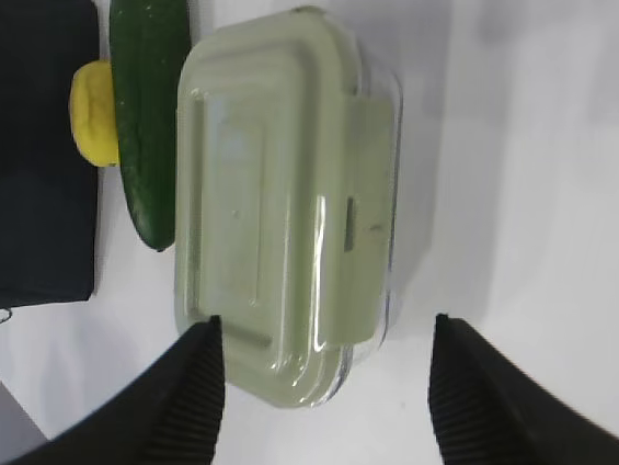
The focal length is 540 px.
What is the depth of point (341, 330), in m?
0.19
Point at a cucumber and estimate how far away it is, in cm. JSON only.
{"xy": [149, 30], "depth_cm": 30.9}
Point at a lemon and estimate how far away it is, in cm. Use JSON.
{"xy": [91, 104], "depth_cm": 34.6}
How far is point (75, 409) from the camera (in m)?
0.50
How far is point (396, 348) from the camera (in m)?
0.24
